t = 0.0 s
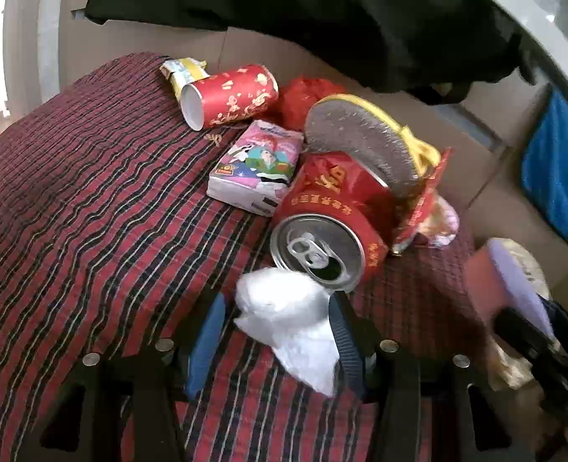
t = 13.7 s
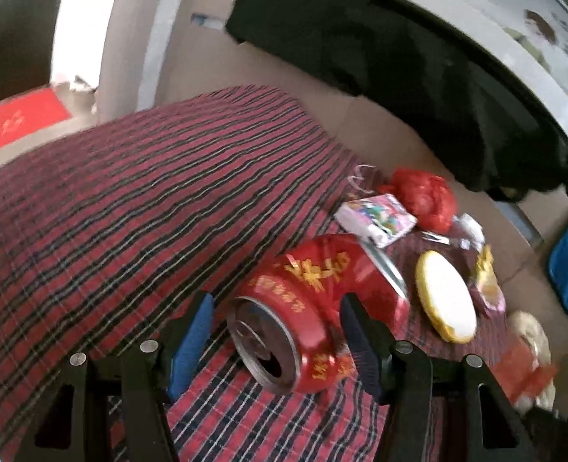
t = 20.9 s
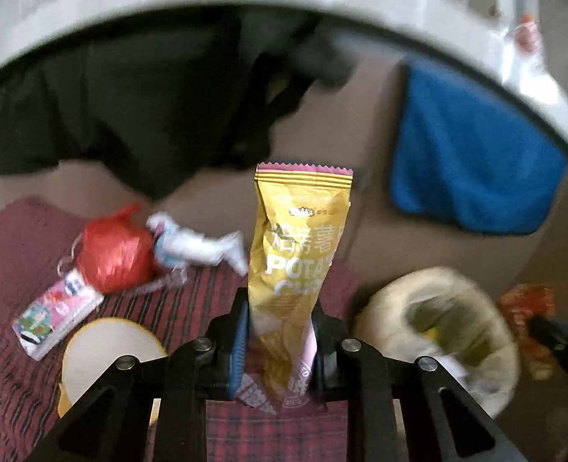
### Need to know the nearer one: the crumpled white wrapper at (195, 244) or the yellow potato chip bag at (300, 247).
yellow potato chip bag

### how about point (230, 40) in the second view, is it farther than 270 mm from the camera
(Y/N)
Y

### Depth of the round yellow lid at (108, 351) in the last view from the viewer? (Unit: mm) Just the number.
163

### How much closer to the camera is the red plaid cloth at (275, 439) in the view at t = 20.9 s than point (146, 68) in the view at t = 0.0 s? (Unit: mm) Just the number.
123

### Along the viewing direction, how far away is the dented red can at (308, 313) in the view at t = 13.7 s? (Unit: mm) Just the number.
105

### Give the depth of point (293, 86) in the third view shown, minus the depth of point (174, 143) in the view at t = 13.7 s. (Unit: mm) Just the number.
-64

